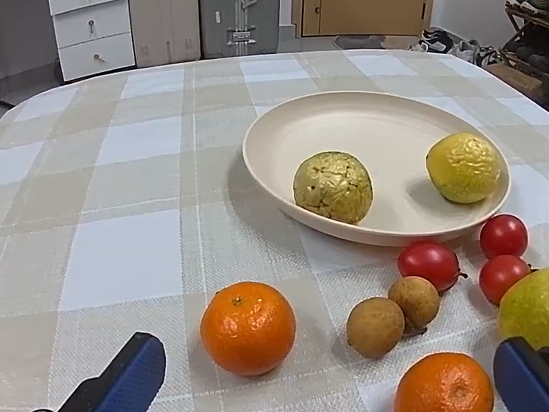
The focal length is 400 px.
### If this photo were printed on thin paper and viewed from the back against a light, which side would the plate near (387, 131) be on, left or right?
left

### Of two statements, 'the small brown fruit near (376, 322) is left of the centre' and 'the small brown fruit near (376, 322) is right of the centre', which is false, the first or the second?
the first

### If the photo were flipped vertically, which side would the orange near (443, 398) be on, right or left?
right

